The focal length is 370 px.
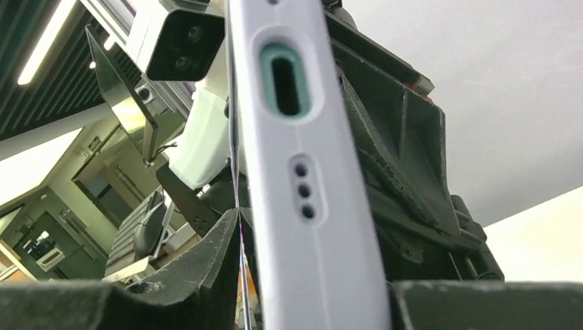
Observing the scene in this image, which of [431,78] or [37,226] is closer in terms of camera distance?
[431,78]

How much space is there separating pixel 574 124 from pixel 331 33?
1.865 ft

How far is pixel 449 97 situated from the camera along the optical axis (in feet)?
2.04

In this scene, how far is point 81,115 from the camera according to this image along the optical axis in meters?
4.07

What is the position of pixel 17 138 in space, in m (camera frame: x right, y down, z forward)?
(-2.883, -0.277, 3.712)

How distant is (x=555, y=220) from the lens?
0.55 meters

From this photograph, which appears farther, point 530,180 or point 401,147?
point 530,180

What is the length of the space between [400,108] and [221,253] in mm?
125

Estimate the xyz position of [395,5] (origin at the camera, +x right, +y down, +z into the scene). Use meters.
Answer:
(0.160, -0.246, 0.589)

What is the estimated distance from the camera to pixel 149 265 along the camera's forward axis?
1.826ft

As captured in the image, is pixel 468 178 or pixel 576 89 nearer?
pixel 576 89

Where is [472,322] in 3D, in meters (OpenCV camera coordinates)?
(0.016, 0.014, 0.033)

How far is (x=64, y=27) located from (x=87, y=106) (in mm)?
1324

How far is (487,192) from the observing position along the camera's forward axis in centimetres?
66.8

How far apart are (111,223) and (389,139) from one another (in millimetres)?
4563

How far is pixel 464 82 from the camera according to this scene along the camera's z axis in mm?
607

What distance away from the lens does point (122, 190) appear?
4.11m

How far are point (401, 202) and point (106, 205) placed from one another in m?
4.53

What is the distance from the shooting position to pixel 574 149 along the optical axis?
0.60 metres

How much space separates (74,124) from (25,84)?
3.125ft

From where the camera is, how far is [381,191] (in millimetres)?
160

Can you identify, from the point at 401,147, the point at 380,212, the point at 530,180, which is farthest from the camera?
the point at 530,180

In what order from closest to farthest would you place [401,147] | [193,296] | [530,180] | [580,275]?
[193,296] < [401,147] < [580,275] < [530,180]
